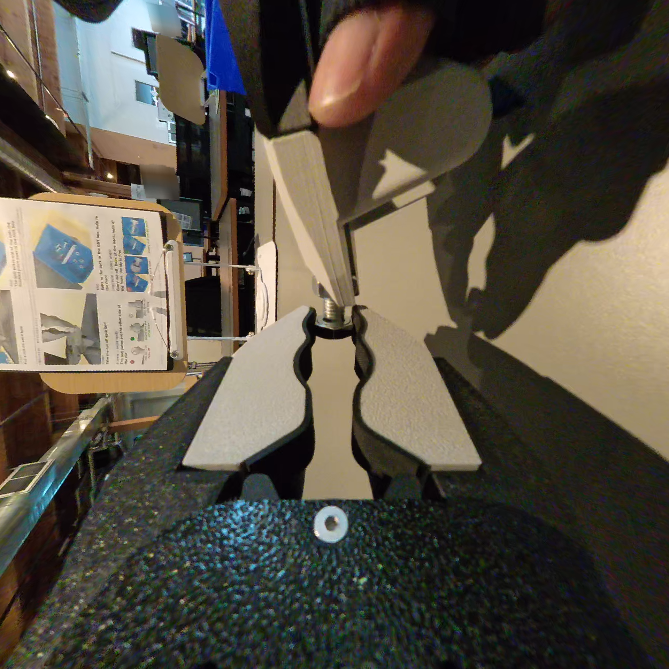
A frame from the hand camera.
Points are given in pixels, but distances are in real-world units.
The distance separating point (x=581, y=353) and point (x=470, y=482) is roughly eight centimetres.
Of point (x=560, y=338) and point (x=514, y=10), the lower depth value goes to point (x=514, y=10).
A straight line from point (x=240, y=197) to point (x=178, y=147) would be seventy-six centimetres long.
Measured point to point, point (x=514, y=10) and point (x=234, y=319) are one hundred seventy-six centimetres apart.
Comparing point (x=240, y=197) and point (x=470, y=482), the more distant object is point (x=240, y=197).
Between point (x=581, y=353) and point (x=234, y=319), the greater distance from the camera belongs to point (x=234, y=319).
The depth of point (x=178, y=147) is two hundred four centimetres.
